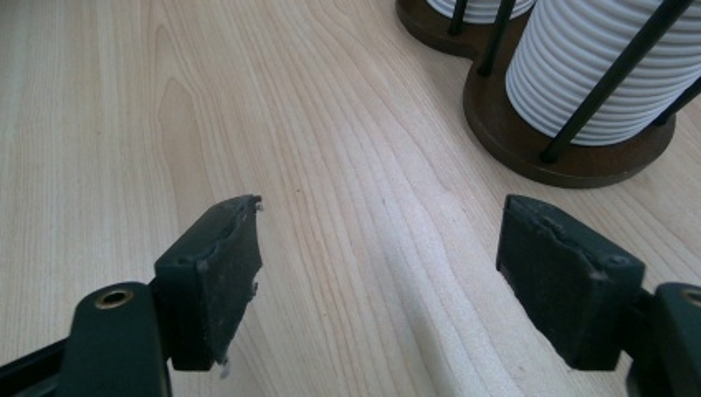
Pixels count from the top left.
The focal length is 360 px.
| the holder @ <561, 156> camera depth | 178 millimeters |
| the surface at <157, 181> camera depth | 202 millimeters |
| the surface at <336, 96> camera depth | 221 millimeters |
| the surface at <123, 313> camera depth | 61 millimeters |
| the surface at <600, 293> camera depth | 65 millimeters |
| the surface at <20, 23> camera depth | 275 millimeters |
